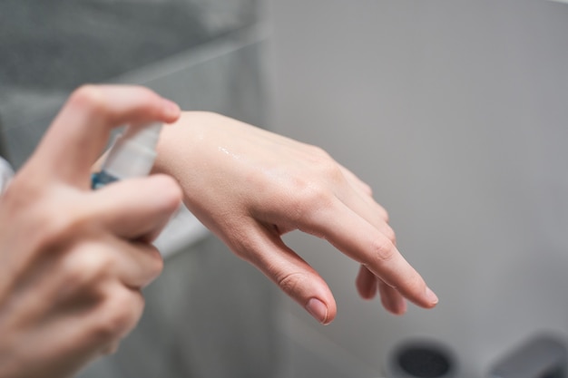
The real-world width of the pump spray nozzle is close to 0.020 meters.
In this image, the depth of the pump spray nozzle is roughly 0.396 meters.
